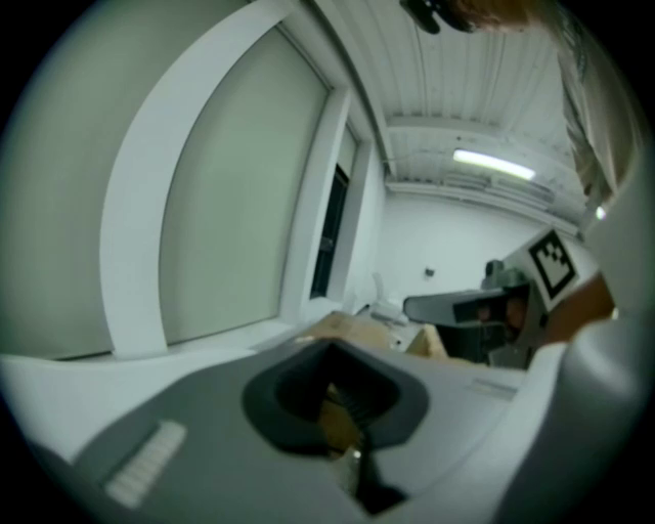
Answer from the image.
**Question:** Which one is less deep in the scene, the point at (237,274) or the point at (467,242)?
**Answer:** point at (237,274)

**Question:** Is the distance from the camera to the point at (362,156) smaller than the distance from the camera to the point at (376,259)?
**Answer:** yes

**Question:** Please report the distance between the lens and the point at (385,307). Measure in meters. Just the number.
**Answer:** 1.74

**Question:** Checking: how far is the point at (350,193) from my camera right now (meters)? Just the number.
**Answer:** 1.75

**Question:** how far is it the point at (350,193) to the point at (395,182)
Measure in meters. Just the number.
**Answer:** 1.35

**Question:** Is it more than 5.7 m from the camera to the point at (395,182)?
**Answer:** no

**Question:** I want to know how far the point at (362,156) is from the point at (237,274). Measure in meters. Just the number.
**Answer:** 1.91

